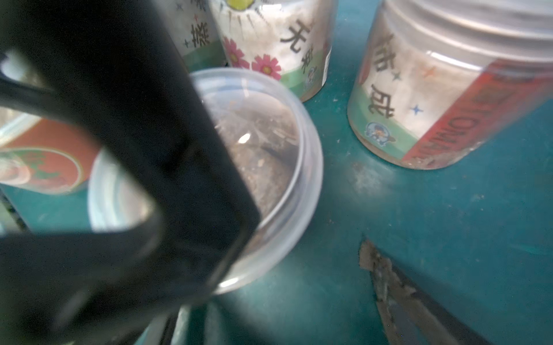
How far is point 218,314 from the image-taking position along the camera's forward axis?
10.2 centimetres

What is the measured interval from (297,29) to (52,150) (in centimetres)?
15.3

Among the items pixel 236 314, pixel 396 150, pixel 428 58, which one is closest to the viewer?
pixel 428 58

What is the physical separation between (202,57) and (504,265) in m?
0.232

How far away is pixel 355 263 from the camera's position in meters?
0.108

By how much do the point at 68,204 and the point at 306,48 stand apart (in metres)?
0.195

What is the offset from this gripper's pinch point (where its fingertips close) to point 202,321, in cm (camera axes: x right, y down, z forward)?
(-3.9, 2.7, 0.6)

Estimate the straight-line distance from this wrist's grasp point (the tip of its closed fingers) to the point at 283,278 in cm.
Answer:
1.6

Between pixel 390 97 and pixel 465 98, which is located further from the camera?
pixel 390 97

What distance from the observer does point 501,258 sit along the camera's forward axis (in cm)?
10.4

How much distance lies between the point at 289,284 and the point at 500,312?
101mm

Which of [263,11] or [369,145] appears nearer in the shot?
[263,11]

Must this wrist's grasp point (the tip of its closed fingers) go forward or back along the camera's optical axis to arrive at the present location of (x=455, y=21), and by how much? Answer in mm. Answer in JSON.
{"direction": "back", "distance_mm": 26}

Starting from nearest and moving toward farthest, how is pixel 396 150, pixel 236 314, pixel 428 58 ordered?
pixel 428 58 < pixel 236 314 < pixel 396 150

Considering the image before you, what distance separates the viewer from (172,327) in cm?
8.9

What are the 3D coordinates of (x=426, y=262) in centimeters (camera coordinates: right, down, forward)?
(8.2, 5.1, 10.5)

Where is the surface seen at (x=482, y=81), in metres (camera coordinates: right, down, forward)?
(0.080, -0.030, 0.075)

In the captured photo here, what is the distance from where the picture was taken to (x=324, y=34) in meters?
0.122

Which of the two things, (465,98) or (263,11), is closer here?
(465,98)

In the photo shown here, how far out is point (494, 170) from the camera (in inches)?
4.99

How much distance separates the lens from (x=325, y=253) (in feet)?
0.365

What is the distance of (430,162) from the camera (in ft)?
0.400

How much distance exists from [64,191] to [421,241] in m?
0.237

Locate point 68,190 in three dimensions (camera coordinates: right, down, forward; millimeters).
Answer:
(-147, 18, 137)

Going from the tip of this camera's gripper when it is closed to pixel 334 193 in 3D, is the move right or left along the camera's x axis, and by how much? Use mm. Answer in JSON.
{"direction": "right", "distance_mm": 38}

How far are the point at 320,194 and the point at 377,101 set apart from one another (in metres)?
0.063

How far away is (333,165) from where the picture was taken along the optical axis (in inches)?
5.44
